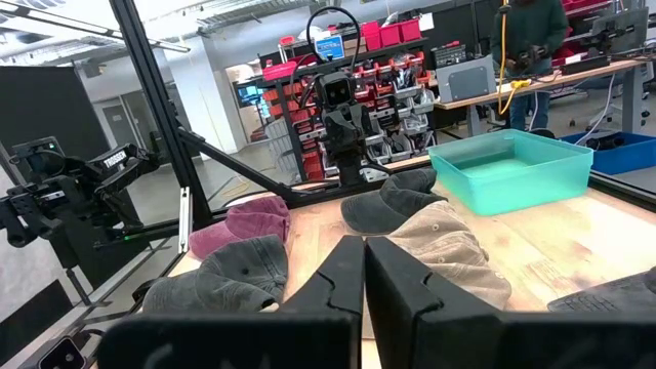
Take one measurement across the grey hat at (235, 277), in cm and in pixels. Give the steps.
Physical size ≈ 19.3 cm
Endpoints: (148, 292), (287, 269)
Size in the image = √((287 - 148)² + (292 - 269)²) = 141 px
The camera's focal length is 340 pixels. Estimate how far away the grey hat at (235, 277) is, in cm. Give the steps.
Depth = focal length · physical size / size in the image = 340 · 19.3 / 141 = 46.5 cm
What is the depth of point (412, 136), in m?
2.305
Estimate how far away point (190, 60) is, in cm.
469.8
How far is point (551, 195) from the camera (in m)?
0.506
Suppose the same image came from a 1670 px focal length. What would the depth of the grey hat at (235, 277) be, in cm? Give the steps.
Depth = focal length · physical size / size in the image = 1670 · 19.3 / 141 = 228.6 cm
